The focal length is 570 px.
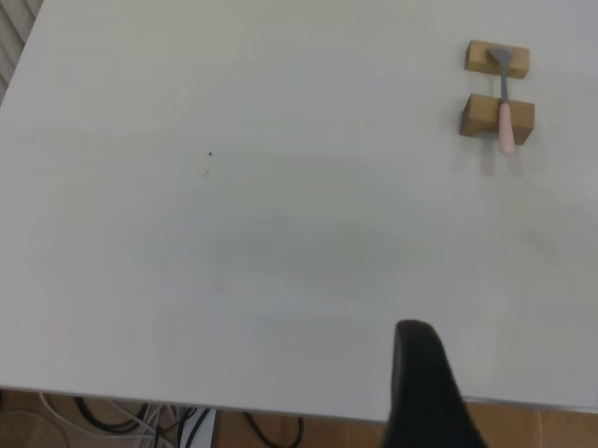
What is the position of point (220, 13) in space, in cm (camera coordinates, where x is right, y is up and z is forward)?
(-9.2, 23.5, 62.1)

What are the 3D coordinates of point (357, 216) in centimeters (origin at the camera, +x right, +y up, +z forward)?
(4.7, 1.4, 51.9)

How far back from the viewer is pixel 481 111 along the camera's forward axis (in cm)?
53.5

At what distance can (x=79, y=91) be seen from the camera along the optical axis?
57.4cm

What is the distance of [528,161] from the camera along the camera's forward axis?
0.55 meters

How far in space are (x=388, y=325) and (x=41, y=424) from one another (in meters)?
1.00

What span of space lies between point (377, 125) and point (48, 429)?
3.315 ft

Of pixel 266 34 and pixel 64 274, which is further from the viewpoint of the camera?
pixel 266 34

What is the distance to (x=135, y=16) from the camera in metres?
0.62

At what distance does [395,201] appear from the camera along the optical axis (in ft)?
1.73

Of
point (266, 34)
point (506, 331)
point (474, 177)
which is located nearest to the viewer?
point (506, 331)

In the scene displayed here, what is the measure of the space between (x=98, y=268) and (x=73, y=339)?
6.3cm

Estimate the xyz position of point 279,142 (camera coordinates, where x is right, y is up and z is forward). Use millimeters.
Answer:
(-25, 86, 552)

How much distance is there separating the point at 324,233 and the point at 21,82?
34.3 cm

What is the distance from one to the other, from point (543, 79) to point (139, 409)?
99.8 centimetres

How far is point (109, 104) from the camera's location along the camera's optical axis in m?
0.57

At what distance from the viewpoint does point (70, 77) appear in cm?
58.1

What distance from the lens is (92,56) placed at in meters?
0.59

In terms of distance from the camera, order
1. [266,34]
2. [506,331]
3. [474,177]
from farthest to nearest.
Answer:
[266,34] → [474,177] → [506,331]

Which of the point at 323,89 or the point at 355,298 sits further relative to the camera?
the point at 323,89

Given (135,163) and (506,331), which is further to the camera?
(135,163)

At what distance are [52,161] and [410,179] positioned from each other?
33.5cm

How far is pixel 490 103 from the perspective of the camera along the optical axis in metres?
0.54
